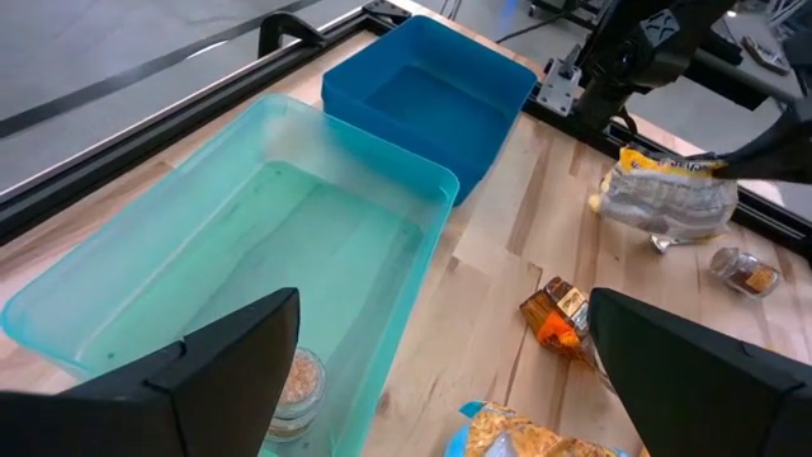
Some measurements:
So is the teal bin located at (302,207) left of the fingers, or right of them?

Should be left.

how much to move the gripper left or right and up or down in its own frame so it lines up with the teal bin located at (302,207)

It's 10.8 centimetres left and 5.0 centimetres down in the gripper's frame.

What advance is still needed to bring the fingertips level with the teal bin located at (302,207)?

Around 26.0 centimetres forward.

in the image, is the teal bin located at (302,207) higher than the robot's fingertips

Yes.

